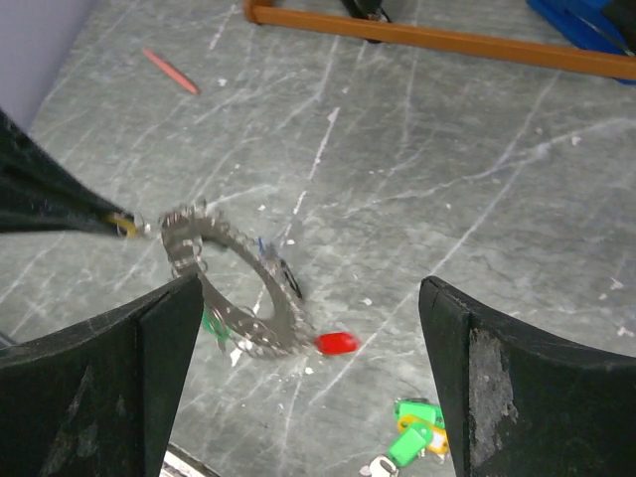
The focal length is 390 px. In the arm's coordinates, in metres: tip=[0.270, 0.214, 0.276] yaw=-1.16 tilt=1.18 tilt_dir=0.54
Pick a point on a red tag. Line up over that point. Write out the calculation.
Red tag: at (332, 343)
Where the gripper would land: (399, 323)
Error right in the image ≈ -0.070 m
Error up in the image ≈ -0.020 m
Image right, in the arm's axes = (cos(yaw), sin(yaw)) = (cos(-1.16), sin(-1.16)) = (0.399, -0.917)
Image up, in the arm's axes = (-sin(yaw), cos(yaw)) = (0.917, 0.399)
Move = error right * image right + error up * image up = -0.070 * (0.399, -0.917) + (-0.020) * (0.917, 0.399) = (-0.046, 0.056) m
Target = tip + move = (0.270, 0.214) + (-0.046, 0.056) = (0.224, 0.270) m
Distance to move = sqrt((-0.046)^2 + 0.056^2) = 0.072 m
Already lined up (within 0.02 m)? 0.072 >= 0.02, so no
